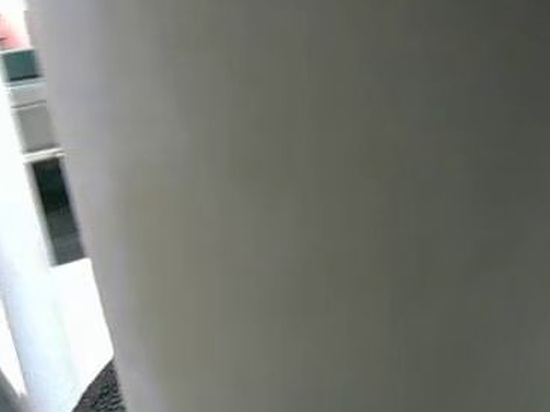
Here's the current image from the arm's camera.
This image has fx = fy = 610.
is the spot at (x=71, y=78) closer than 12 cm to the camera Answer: Yep
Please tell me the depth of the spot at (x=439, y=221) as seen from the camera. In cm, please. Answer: Approximately 4.8 cm
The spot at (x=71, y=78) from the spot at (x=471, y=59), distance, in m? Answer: Approximately 0.033 m
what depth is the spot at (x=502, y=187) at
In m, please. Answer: Approximately 0.047 m
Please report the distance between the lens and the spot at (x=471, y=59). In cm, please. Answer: Approximately 4.5 cm
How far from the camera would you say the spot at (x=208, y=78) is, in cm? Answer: Approximately 4.7 cm
